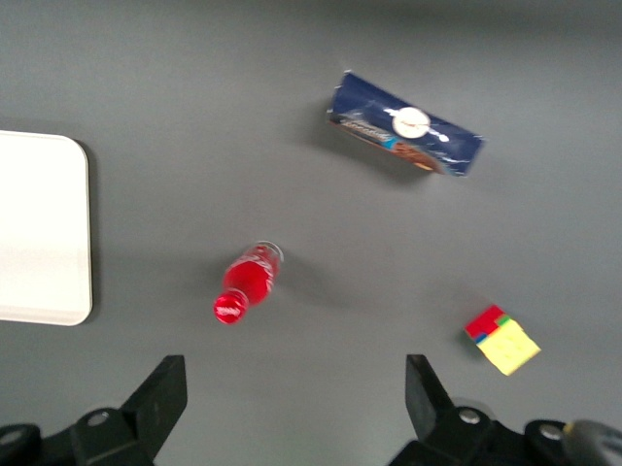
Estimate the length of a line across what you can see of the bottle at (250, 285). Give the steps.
True size ~ 5.3 cm
Endpoints: (230, 265), (264, 299)
Apparent size = sqrt((264 - 230)**2 + (299 - 265)**2) = 48 px
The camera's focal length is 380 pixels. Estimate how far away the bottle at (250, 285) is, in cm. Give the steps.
Distance from the camera = focal length * true size / apparent size = 380 * 5.3 / 48 = 42.0 cm
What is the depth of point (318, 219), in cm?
51.1
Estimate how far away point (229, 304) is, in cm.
34.2
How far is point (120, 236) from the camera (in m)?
0.519
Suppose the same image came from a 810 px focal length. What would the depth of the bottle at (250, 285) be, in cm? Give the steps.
Distance from the camera = focal length * true size / apparent size = 810 * 5.3 / 48 = 89.4 cm
